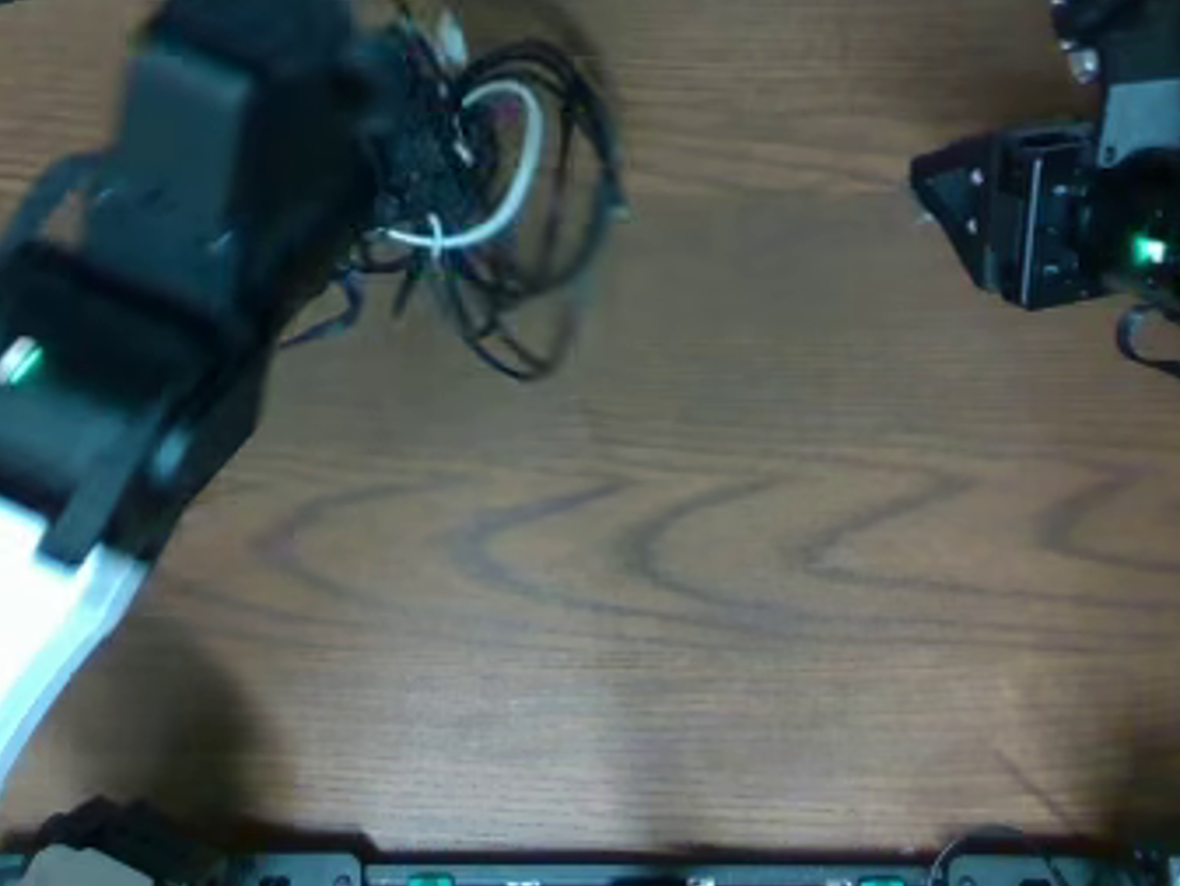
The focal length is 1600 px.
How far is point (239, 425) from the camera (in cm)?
47.4
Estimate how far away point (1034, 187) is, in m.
0.61
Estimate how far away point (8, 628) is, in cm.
41.4
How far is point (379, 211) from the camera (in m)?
0.59
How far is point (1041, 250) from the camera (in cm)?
62.4
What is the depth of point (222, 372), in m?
0.45
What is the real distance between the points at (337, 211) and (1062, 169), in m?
0.28
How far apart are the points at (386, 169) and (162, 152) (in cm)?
13.5
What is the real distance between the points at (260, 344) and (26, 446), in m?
0.07
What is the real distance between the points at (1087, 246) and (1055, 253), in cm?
1.2
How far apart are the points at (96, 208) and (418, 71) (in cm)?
13.6
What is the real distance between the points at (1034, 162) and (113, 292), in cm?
35.6
